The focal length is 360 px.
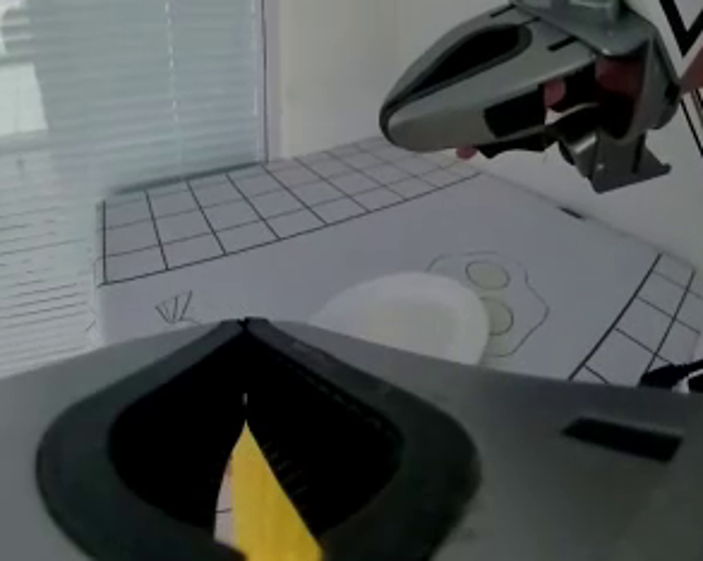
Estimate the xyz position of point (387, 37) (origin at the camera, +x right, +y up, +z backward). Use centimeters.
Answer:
(9.5, 44.9, -60.1)

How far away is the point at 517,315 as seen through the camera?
1.205 feet

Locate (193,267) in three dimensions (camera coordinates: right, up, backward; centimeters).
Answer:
(-16.6, 0.7, -37.0)

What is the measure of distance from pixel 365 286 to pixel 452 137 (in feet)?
0.690

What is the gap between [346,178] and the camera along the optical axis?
564 mm

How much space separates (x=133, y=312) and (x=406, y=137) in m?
0.285

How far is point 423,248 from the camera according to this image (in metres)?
0.440

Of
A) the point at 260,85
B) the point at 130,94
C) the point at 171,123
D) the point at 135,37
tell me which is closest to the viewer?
the point at 135,37

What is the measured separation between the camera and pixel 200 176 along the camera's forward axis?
535 millimetres

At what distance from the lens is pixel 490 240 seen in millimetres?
459

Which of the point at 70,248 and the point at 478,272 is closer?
the point at 478,272

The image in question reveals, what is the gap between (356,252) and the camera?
42.2cm

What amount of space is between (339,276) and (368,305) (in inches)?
2.04

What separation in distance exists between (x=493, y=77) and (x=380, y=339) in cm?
22.9

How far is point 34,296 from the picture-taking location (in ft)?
1.606

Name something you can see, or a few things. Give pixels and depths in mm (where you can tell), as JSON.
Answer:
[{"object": "corn cob", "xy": [272, 516]}, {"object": "plate", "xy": [411, 315], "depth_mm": 354}]

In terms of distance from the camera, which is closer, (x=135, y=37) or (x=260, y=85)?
(x=135, y=37)

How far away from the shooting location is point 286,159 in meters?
0.609
